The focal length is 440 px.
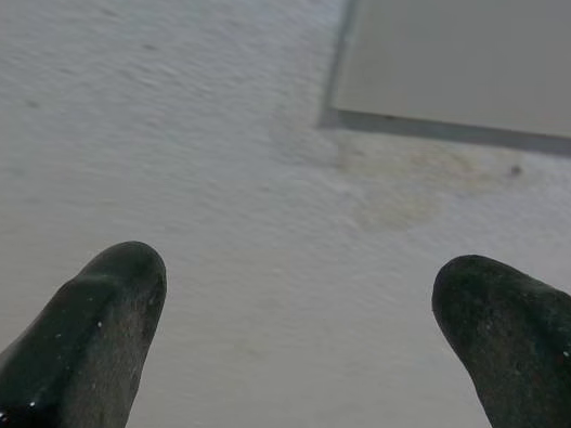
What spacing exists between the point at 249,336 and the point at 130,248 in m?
0.148

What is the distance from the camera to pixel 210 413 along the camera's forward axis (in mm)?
261

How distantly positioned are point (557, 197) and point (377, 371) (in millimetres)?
134

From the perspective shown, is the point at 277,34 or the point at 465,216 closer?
the point at 277,34

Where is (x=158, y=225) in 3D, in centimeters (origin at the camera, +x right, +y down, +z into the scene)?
(-5.4, 0.5, 18.7)

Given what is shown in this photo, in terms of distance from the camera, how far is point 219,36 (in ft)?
0.495

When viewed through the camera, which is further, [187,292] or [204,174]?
[187,292]

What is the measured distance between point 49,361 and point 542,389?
7.3 centimetres

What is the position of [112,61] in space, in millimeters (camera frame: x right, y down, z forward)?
(-60, -53, 150)

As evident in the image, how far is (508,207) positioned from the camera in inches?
8.03

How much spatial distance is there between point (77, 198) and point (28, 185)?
1.8 centimetres

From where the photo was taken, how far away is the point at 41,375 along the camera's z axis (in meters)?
0.056

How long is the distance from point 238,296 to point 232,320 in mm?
17

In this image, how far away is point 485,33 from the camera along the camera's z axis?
0.521 feet

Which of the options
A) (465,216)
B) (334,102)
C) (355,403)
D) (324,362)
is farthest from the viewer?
(355,403)

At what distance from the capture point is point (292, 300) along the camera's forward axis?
0.220m

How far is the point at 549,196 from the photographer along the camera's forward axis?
7.99 inches

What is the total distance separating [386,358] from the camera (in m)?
0.251

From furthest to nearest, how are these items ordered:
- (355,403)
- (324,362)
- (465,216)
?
1. (355,403)
2. (324,362)
3. (465,216)

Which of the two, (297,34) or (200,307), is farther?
(200,307)

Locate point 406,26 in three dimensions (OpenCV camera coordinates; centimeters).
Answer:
(4.2, -6.5, 15.5)

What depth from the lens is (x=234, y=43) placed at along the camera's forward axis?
0.153 m

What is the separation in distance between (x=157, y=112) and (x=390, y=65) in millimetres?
87
